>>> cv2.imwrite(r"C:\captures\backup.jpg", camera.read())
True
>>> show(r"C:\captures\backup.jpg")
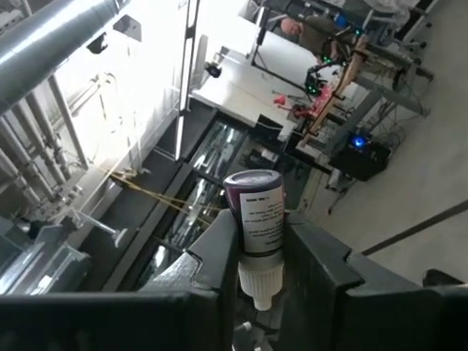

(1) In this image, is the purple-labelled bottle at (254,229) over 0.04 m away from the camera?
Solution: Yes.
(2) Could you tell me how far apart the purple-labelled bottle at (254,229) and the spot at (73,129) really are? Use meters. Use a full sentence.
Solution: As the crow flies, the purple-labelled bottle at (254,229) to the spot at (73,129) is 3.27 m.
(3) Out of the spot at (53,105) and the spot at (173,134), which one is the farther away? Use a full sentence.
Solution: Between the spot at (53,105) and the spot at (173,134), the greater distance from the camera belongs to the spot at (173,134).
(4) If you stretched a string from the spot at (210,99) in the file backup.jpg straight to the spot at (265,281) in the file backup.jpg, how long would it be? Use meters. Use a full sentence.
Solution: Measured point to point, the spot at (210,99) in the file backup.jpg and the spot at (265,281) in the file backup.jpg are 4.89 m apart.
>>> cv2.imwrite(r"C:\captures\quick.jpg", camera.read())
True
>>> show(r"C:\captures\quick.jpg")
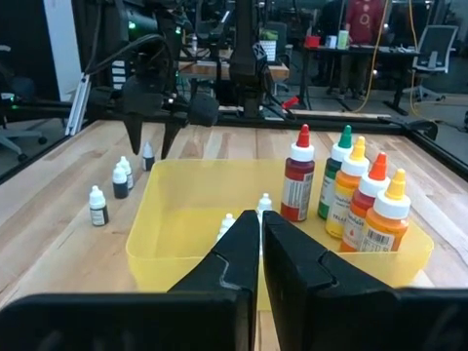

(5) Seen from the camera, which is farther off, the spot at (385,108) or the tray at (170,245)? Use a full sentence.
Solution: Ranking the spot at (385,108) and the tray at (170,245) by depth, the farther comes out as the spot at (385,108).
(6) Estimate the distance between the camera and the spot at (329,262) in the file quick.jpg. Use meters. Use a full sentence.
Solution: From the look of it, the spot at (329,262) in the file quick.jpg is 0.07 m from the camera.
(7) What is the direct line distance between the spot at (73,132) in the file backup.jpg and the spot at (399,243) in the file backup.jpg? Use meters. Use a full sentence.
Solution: The straight-line distance between the spot at (73,132) in the file backup.jpg and the spot at (399,243) in the file backup.jpg is 3.01 m.
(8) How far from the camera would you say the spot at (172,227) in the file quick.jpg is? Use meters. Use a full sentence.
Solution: In camera coordinates, the spot at (172,227) in the file quick.jpg has a depth of 0.38 m.
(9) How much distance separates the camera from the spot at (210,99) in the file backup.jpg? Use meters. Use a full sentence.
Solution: The image puts the spot at (210,99) in the file backup.jpg at a depth of 4.82 m.
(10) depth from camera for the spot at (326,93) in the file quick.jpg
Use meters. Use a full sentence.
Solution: The z-distance from the camera to the spot at (326,93) in the file quick.jpg is 4.96 m.
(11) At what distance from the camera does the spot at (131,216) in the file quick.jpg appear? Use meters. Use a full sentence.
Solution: The spot at (131,216) in the file quick.jpg lies at roughly 0.40 m from the camera.
